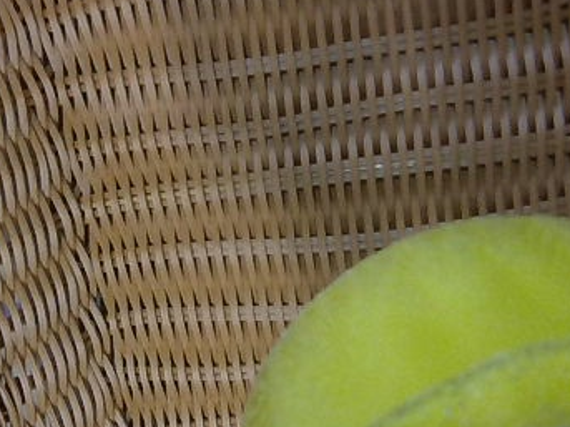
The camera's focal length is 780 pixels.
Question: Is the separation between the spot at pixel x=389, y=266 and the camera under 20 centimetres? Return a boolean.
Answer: True

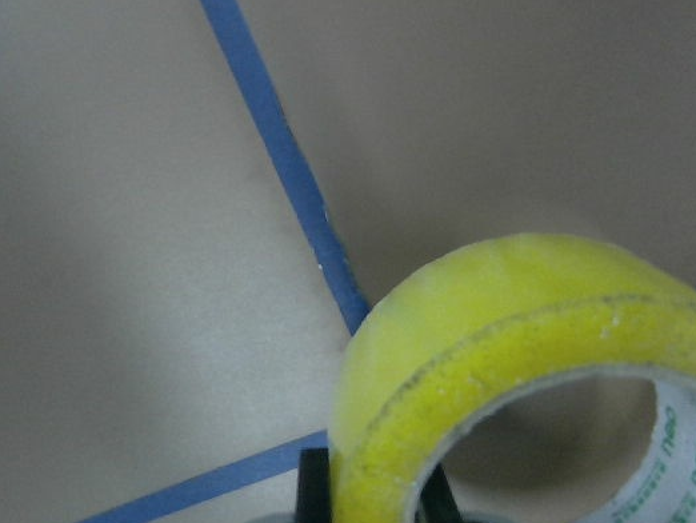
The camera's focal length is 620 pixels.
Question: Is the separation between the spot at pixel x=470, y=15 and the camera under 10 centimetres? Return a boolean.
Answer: False

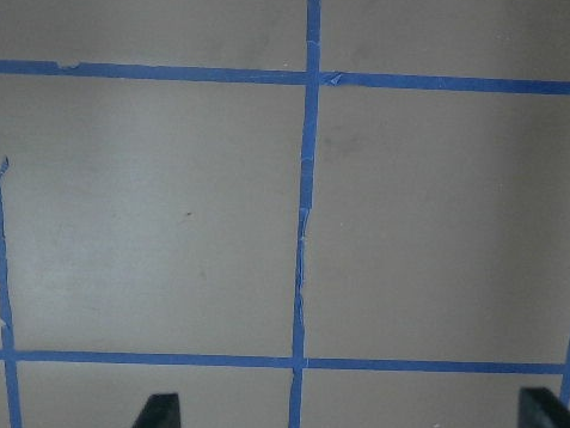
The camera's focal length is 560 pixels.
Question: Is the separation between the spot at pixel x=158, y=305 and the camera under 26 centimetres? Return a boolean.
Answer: False

